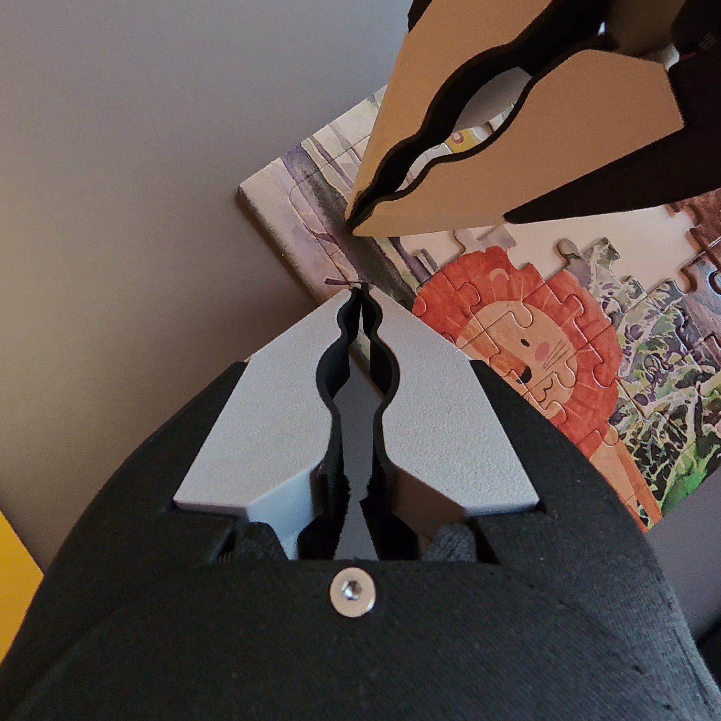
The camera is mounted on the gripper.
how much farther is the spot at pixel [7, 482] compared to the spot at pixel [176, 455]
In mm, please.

74 millimetres

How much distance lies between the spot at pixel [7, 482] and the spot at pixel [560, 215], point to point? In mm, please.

207 millimetres

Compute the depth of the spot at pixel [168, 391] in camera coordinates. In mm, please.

152 millimetres

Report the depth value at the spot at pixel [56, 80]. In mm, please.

141 millimetres

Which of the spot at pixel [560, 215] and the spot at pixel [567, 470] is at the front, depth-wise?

The spot at pixel [567, 470]

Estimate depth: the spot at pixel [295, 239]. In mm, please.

152 millimetres

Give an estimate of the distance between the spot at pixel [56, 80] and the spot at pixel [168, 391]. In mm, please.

129 millimetres

